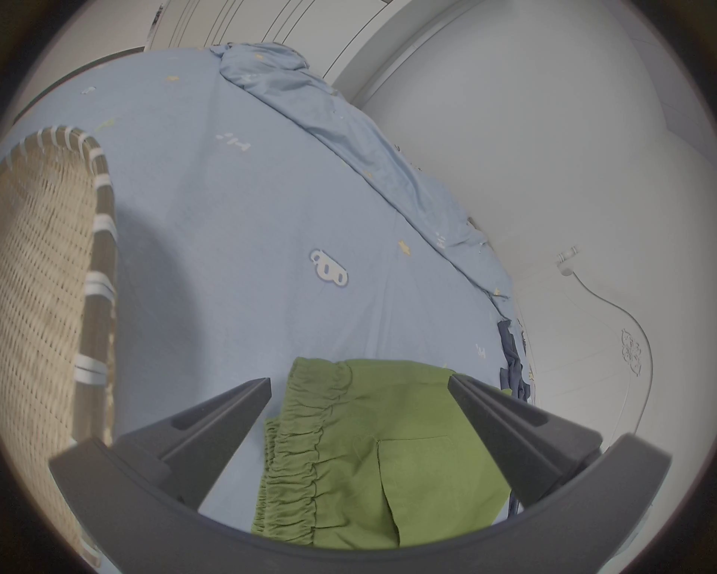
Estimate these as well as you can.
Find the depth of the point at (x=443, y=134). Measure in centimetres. 100.6
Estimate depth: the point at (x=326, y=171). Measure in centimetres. 30.3
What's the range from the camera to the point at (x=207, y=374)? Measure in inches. 4.0
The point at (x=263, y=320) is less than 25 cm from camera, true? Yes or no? yes
